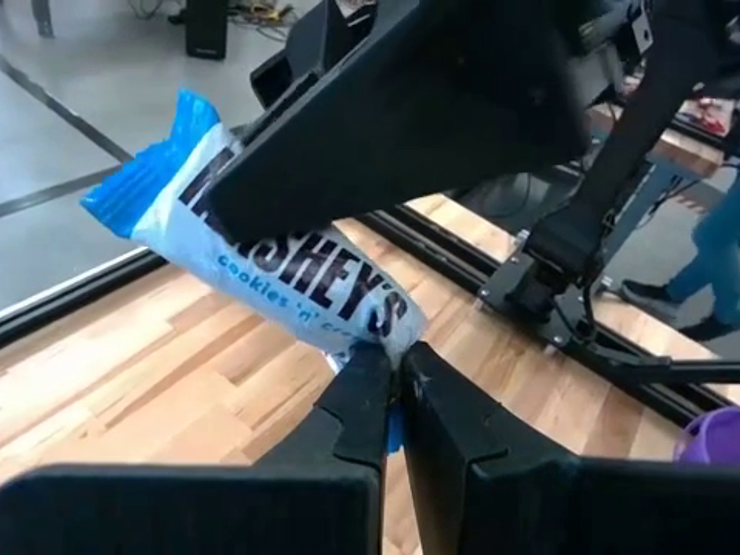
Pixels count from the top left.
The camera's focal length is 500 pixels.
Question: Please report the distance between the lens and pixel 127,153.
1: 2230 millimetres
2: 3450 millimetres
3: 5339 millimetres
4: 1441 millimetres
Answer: 1

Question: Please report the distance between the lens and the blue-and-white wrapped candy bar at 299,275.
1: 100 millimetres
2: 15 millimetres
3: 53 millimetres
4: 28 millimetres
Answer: 1

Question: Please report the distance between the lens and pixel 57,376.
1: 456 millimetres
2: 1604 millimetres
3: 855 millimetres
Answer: 1

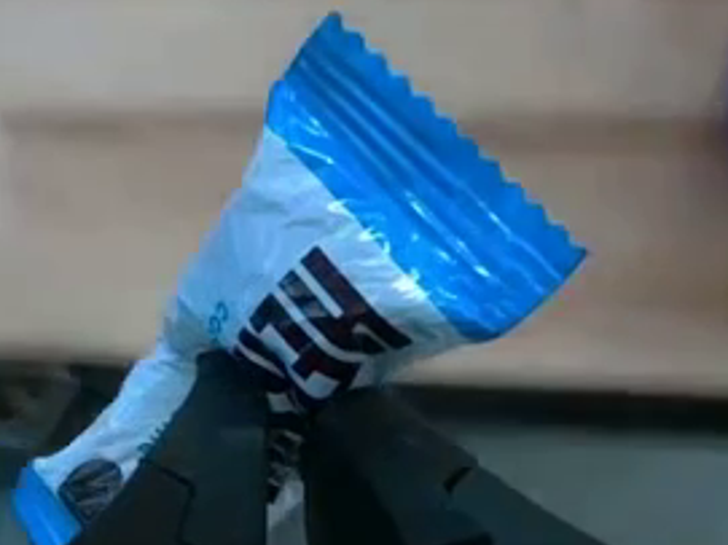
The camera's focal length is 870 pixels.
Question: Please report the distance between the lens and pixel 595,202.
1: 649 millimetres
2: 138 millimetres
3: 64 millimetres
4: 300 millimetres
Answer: 4

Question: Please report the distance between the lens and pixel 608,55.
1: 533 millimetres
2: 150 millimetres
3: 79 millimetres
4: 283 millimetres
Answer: 4

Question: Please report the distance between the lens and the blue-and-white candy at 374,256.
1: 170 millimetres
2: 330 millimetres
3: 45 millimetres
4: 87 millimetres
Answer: 4

